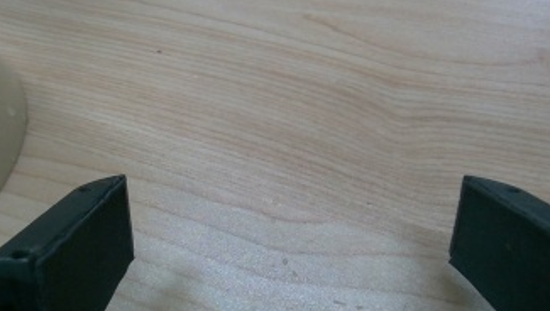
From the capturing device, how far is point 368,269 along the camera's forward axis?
10.7 cm

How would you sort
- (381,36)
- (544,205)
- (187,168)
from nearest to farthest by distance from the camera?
(544,205) → (187,168) → (381,36)

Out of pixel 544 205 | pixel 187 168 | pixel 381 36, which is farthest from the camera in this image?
pixel 381 36

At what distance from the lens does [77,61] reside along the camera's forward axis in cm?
16.5

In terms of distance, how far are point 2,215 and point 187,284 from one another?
73 mm

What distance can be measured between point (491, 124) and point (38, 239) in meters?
0.14

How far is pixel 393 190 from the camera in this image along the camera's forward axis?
121 millimetres

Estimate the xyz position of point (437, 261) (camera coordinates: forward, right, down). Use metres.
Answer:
(0.108, 0.047, 0.031)

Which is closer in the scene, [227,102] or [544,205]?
[544,205]

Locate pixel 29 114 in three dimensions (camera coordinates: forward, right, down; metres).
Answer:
(0.149, -0.102, -0.017)

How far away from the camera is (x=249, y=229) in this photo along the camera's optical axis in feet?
0.38

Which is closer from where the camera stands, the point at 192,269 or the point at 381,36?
the point at 192,269

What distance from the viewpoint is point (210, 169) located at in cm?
12.9

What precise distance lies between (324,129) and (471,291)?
69 mm

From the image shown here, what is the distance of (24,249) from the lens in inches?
2.23

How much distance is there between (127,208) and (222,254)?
3.7 cm

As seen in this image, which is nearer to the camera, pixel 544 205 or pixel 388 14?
pixel 544 205

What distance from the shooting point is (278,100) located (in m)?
0.14

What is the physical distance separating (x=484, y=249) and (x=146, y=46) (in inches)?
6.02

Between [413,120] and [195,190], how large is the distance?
8.2 centimetres

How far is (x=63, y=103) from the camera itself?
151 mm

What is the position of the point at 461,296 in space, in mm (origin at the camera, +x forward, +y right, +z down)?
(102, 51, 39)

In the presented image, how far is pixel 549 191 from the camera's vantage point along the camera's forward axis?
0.12 m
